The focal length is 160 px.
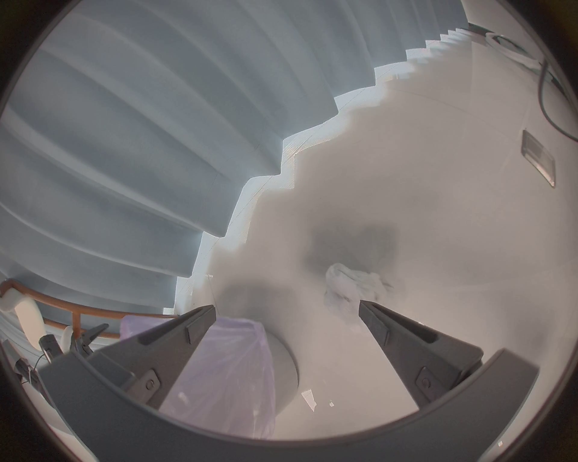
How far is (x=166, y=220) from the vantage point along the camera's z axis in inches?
15.01

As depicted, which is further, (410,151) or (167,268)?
(167,268)

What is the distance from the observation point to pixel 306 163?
386 mm

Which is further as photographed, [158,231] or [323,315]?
[158,231]

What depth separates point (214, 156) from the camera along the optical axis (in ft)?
1.08

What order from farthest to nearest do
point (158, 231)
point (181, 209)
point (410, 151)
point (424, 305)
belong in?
point (158, 231)
point (181, 209)
point (410, 151)
point (424, 305)

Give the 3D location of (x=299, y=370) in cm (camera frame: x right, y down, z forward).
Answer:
(1.8, 25.3, 22.3)

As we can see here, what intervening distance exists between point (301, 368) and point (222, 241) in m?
0.41

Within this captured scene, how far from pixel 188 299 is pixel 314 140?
69.2 centimetres

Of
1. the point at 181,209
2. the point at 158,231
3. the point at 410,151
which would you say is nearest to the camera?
the point at 410,151

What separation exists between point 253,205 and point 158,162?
269 mm

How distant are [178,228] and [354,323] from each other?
19.95 inches

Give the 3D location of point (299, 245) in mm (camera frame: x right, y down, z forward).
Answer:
(21, 28, 315)

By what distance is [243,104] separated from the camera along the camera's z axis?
0.27 meters

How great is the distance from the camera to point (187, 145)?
28.5 centimetres

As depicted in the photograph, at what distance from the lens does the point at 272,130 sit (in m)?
0.37

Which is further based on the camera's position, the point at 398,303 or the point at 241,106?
the point at 241,106

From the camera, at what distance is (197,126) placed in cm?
24.7

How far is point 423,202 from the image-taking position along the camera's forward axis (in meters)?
0.21

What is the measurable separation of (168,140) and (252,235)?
30.5cm

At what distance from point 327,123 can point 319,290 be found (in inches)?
17.71

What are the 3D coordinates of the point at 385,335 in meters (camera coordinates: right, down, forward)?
(0.050, 0.054, 0.063)

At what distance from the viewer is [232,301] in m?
0.37
